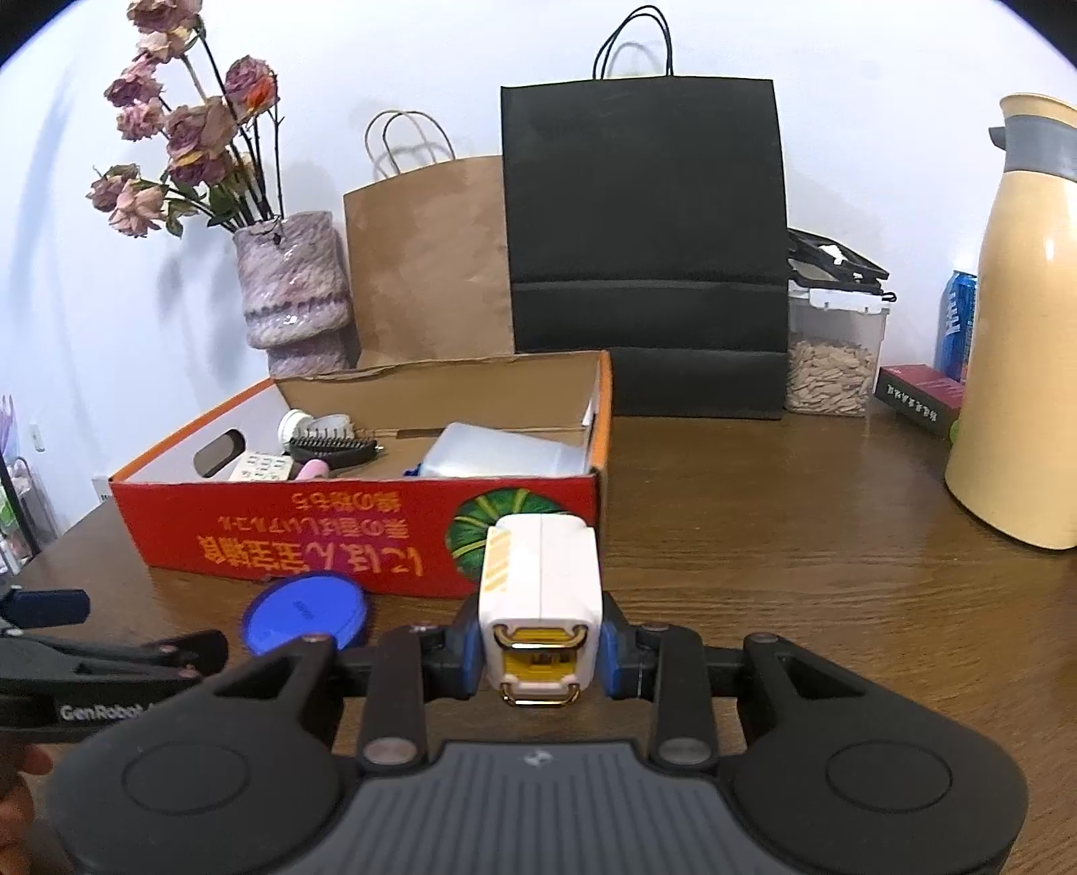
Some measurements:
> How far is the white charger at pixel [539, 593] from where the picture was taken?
4.8 inches
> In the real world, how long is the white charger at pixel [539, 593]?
2.1 inches
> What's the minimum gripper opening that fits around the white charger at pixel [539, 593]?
1.2 inches
